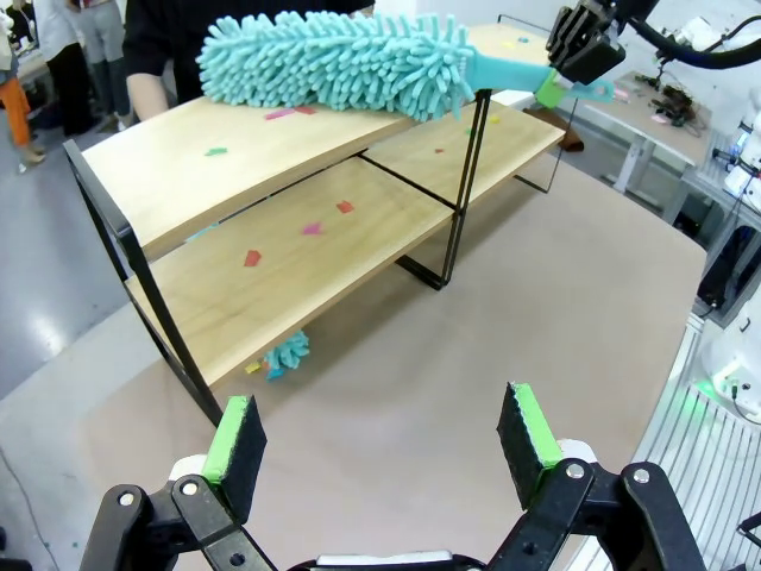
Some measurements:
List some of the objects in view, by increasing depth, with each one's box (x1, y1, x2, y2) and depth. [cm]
1. red paper scrap: [244, 250, 262, 268]; 50.4 cm
2. red paper scrap: [302, 222, 322, 236]; 54.5 cm

